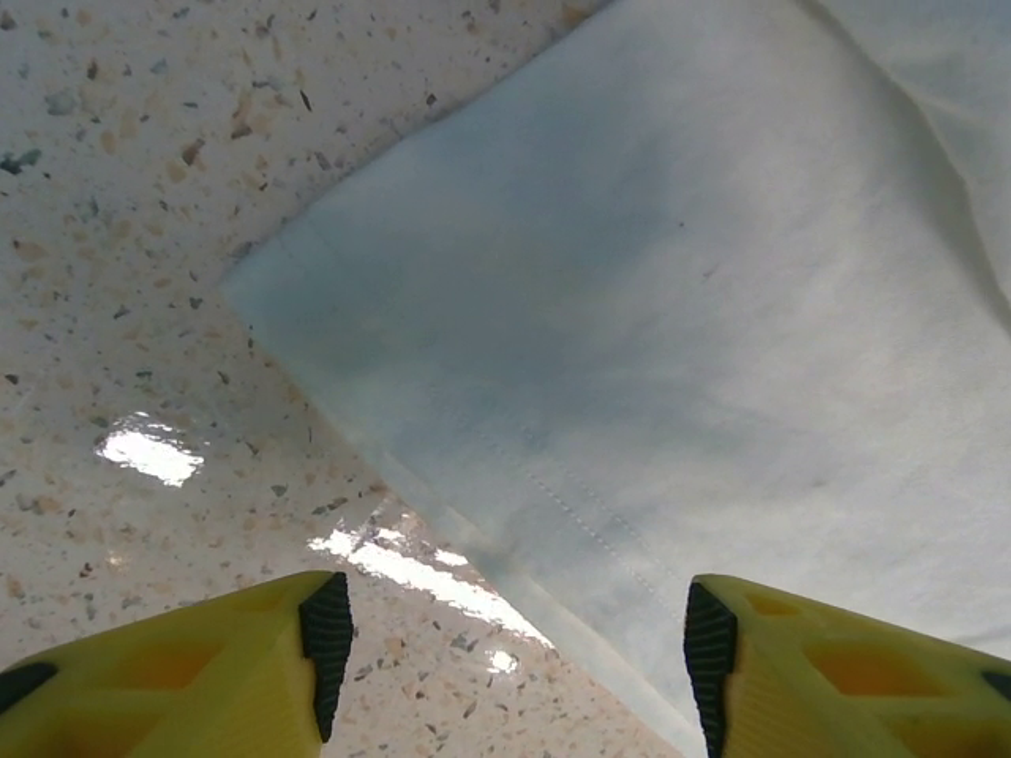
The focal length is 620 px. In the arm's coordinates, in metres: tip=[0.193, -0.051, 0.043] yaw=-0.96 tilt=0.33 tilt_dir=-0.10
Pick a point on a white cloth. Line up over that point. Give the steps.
White cloth: at (657, 322)
Where the gripper would land: (477, 508)
Gap right in the picture ≈ 0.037 m
Gap up in the picture ≈ 0.037 m
Picture right, in the arm's axes = (cos(yaw), sin(yaw)) = (cos(-0.96), sin(-0.96)) = (0.574, -0.819)
Picture up, in the arm's axes = (-sin(yaw), cos(yaw)) = (0.819, 0.574)
Move = gap right × picture right + gap up × picture up = 0.037 × (0.574, -0.819) + 0.037 × (0.819, 0.574) = (0.052, -0.009) m
Target = tip + move = (0.193, -0.051) + (0.052, -0.009) = (0.245, -0.060) m
Length of the move = √(0.052² + (-0.009)²) = 0.053 m
Lined up to begin with (within 0.02 m)? 0.053 ≥ 0.02, so no
